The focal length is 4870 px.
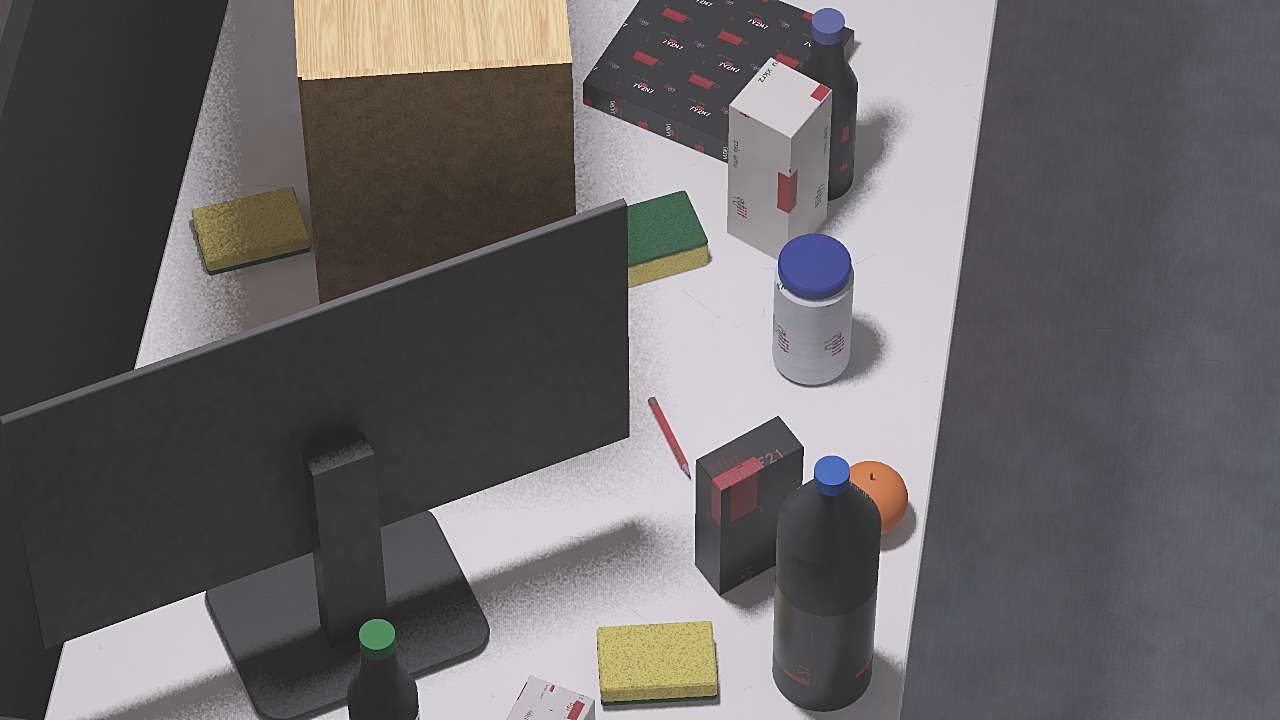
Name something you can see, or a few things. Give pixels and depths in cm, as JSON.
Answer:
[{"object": "bottle", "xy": [826, 590], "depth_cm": 410.2}, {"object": "monitor", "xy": [327, 460], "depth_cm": 407.8}]

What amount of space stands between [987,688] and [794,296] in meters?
0.91

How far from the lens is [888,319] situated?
4.51 meters

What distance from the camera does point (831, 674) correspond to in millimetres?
4211

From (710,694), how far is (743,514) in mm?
161

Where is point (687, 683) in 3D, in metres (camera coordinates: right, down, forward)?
(0.041, 0.282, 4.246)

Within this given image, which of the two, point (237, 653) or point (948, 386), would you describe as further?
point (948, 386)

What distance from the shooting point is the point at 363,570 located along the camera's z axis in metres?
4.21

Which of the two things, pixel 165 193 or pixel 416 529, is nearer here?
pixel 416 529

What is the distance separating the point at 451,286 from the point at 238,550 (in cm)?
33.7

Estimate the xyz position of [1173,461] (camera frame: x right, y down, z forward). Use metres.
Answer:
(0.582, 0.111, 5.310)

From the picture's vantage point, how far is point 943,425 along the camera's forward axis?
5339mm

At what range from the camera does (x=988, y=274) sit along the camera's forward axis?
5.46 m

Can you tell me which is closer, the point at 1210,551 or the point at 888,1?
the point at 888,1

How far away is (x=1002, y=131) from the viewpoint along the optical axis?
18.299 ft

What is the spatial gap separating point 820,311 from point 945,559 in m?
0.92

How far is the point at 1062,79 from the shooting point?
18.443 feet

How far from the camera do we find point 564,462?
441.6 centimetres
